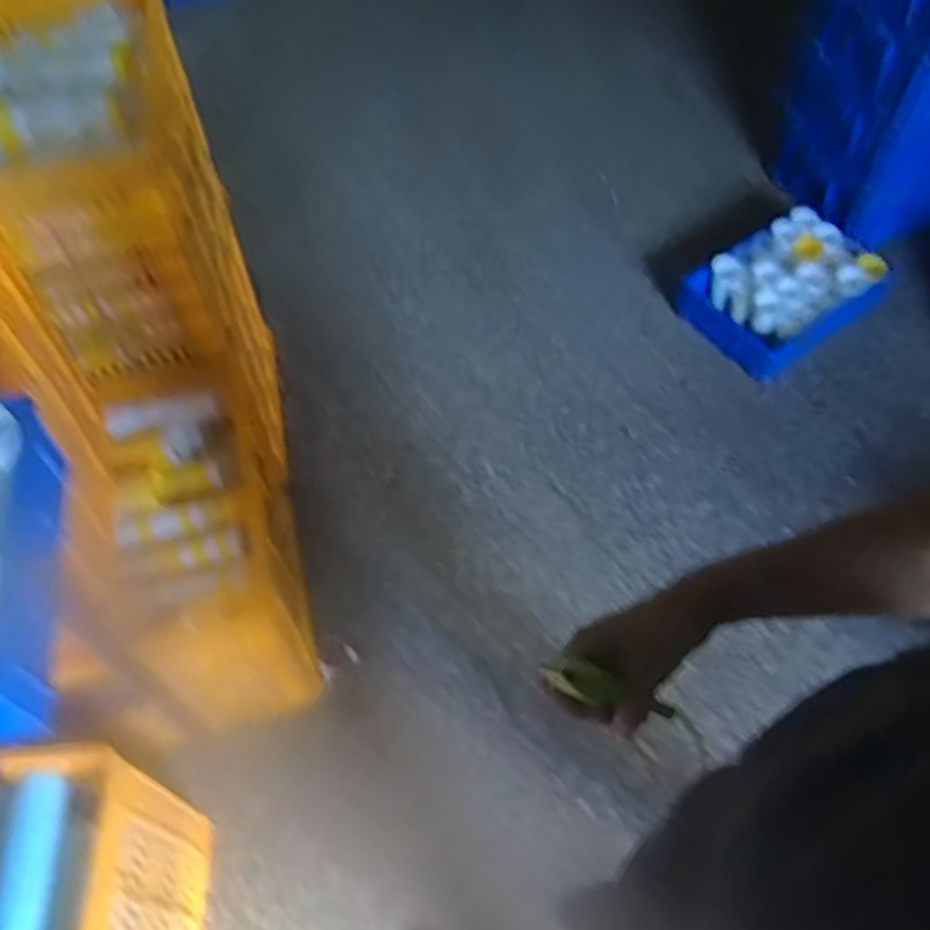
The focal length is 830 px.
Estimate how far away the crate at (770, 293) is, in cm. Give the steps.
Endpoints: (709, 340), (851, 238)
Physical size ≈ 36.4 cm
Apparent size = √((851 - 709)² + (340 - 238)²) = 175 px
Depth = focal length · physical size / apparent size = 830 · 36.4 / 175 = 172.6 cm
